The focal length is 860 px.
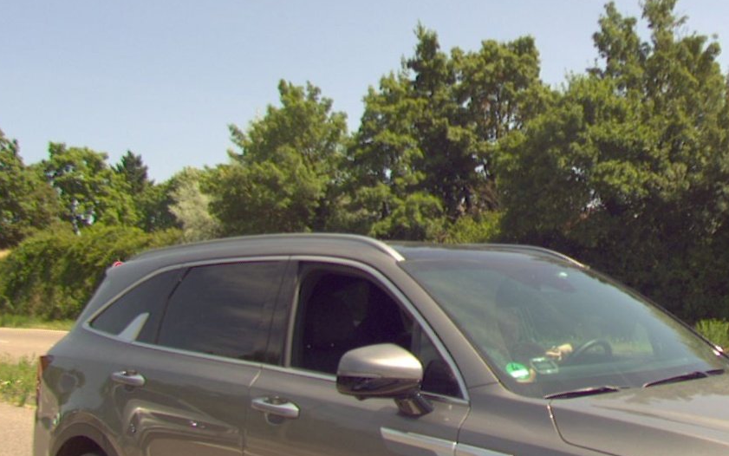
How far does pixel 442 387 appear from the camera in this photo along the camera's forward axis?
15.3 ft

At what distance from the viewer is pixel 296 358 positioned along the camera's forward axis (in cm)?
326

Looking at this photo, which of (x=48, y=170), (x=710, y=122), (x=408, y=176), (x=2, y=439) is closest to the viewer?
(x=2, y=439)

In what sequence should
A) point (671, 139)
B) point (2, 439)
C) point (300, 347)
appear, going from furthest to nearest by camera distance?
point (671, 139) → point (2, 439) → point (300, 347)

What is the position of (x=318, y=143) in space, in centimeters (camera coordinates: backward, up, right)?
(-3117, 286, -147)

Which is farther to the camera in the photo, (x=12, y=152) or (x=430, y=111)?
(x=12, y=152)

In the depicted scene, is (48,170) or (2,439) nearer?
(2,439)

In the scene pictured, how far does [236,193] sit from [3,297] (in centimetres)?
2390

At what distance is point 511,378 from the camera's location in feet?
12.0

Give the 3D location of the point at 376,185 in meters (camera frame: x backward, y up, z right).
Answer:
(-29.69, 1.41, 0.50)

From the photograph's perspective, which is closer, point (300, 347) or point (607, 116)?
point (300, 347)

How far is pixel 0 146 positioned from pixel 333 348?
66.9m

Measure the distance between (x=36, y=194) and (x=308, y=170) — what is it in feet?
174

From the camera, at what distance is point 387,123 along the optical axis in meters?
31.0

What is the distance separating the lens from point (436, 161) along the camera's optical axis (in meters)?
30.8

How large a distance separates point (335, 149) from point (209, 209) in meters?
4.96

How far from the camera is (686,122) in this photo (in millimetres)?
23759

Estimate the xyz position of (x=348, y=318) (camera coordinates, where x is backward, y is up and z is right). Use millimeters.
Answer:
(-3659, -369, -57)

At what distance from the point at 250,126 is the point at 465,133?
405 inches

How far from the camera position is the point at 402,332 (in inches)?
191

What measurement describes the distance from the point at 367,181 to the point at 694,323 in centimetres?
2646

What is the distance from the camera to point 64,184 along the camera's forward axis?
85.0m

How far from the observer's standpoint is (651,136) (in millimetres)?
23336
